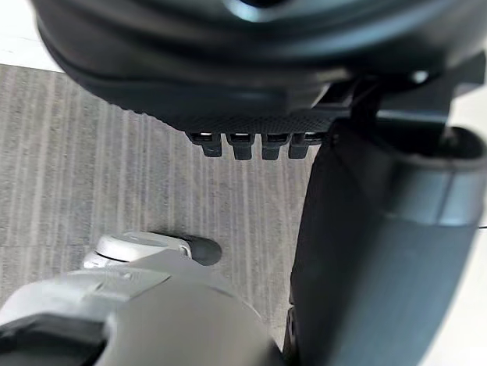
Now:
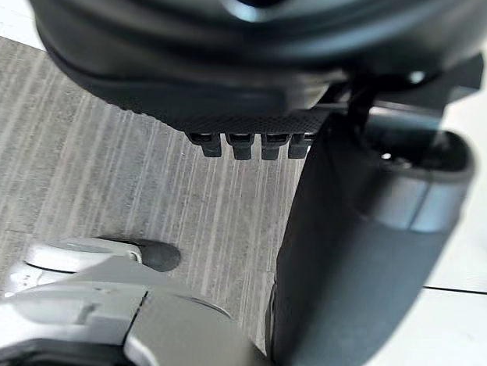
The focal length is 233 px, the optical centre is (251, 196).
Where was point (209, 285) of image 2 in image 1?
[252, 264]
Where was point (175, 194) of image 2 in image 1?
[204, 186]
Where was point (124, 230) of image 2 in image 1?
[167, 227]
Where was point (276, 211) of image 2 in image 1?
[301, 185]
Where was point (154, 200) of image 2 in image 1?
[187, 195]
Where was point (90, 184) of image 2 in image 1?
[127, 190]
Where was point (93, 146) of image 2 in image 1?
[122, 155]
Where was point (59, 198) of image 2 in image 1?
[104, 208]
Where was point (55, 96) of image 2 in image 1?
[76, 114]
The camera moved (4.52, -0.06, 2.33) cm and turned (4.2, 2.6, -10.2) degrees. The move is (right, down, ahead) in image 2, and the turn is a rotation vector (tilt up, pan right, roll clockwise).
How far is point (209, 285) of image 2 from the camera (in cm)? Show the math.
Match in image 1: (252, 264)
Lens distortion: small
With the camera's turn undone = (252, 264) rotated by (-4.2, -2.6, 10.2) degrees = (227, 281)
Disparity in x = 227 - 209 = 18 px
Pixels from centre = 227 - 251 = -24 px
Depth = (focal length * move right - pixels from centre * move ahead) / disparity = (233 * 4.52 - (-24) * 2.33) / 18 = (1053.16 - (-55.92)) / 18 = 1109.08 / 18 = 61.6 cm
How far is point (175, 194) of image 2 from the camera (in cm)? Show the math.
Match in image 1: (204, 186)
Lens distortion: small
With the camera's turn undone = (204, 186) rotated by (-4.2, -2.6, 10.2) degrees = (194, 194)
Disparity in x = 194 - 175 = 19 px
Pixels from centre = 194 - 251 = -57 px
Depth = (focal length * move right - pixels from centre * move ahead) / disparity = (233 * 4.52 - (-57) * 2.33) / 19 = (1053.16 - (-132.81)) / 19 = 1185.97 / 19 = 62.4 cm
